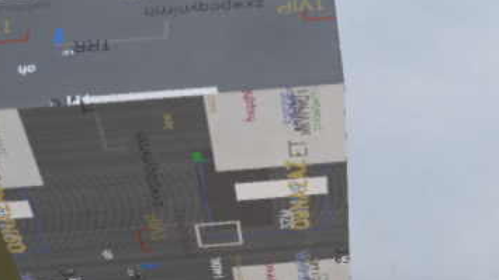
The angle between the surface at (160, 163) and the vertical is 0°.
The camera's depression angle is 49°.
